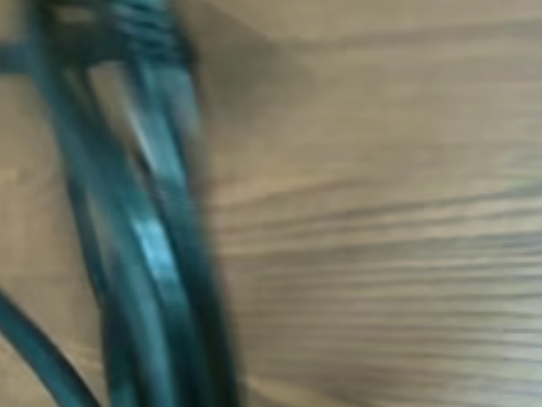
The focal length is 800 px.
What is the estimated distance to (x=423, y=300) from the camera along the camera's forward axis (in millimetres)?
411

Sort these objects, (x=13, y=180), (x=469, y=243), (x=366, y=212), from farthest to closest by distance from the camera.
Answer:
(x=13, y=180) → (x=366, y=212) → (x=469, y=243)

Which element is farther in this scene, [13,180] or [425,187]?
[13,180]

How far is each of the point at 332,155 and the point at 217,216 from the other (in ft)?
0.256

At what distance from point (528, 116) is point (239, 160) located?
0.164 meters

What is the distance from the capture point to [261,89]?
1.636 feet

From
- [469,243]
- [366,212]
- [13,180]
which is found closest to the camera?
[469,243]

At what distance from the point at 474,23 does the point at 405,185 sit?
97mm

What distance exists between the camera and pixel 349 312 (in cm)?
42.5

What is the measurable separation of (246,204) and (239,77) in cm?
8.7

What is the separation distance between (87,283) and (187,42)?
0.571ft

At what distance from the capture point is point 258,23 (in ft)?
1.692

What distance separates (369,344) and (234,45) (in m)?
0.217

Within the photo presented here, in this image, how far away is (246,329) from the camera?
44.7 cm

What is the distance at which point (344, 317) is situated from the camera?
42.5 centimetres

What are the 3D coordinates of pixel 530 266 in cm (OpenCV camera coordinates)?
(12.3, 3.0, 39.4)

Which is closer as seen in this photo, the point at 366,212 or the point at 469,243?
the point at 469,243

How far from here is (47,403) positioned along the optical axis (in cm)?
48.9

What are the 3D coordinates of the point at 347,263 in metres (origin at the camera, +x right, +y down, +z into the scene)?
(0.040, 0.033, 0.435)

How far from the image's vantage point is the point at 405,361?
0.404m

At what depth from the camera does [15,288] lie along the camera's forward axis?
53.3 centimetres

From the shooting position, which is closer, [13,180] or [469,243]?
[469,243]

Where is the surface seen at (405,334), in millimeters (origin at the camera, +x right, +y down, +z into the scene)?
(67, 66, 409)
